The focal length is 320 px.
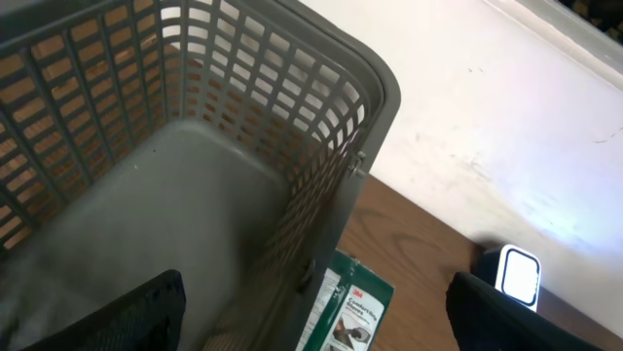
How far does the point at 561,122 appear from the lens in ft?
1.419

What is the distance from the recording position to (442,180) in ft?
1.935

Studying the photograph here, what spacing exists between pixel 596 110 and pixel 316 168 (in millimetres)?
370

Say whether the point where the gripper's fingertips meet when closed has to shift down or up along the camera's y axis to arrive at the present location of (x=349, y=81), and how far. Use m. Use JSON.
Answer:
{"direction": "up", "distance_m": 0.142}

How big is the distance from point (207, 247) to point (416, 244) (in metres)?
0.377

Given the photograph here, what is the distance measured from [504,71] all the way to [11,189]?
0.597m

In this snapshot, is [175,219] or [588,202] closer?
[175,219]

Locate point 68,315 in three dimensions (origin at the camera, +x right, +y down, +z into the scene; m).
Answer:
(-0.277, 0.158, 0.353)

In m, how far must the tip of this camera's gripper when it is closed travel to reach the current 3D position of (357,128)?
0.263

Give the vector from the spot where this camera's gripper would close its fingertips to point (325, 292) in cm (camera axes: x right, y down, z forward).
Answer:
(1.8, 13.8, 37.3)

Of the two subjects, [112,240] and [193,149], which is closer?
[112,240]

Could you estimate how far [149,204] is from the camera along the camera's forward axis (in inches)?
17.36

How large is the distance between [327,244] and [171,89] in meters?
0.367

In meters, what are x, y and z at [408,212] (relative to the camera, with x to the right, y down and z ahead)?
(0.189, 0.073, 0.633)

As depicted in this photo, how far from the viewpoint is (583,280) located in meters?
0.605

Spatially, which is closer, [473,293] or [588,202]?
[473,293]

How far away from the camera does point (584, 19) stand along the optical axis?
38.4cm

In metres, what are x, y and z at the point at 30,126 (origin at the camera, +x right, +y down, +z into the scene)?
(-0.269, -0.047, 0.296)

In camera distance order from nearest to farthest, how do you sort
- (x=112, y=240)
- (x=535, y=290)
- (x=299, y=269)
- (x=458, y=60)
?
(x=299, y=269) < (x=112, y=240) < (x=458, y=60) < (x=535, y=290)

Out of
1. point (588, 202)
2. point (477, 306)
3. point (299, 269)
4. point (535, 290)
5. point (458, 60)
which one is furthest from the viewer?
point (535, 290)

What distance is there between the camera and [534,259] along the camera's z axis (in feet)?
1.839

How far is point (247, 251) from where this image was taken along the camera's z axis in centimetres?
46.2

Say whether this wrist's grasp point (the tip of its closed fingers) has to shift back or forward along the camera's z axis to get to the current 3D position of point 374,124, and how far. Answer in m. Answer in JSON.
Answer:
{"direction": "forward", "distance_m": 0.198}

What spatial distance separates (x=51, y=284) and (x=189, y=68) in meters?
0.315

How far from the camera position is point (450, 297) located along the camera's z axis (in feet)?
0.310

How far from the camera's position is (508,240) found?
2.026ft

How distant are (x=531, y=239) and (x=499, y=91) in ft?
1.049
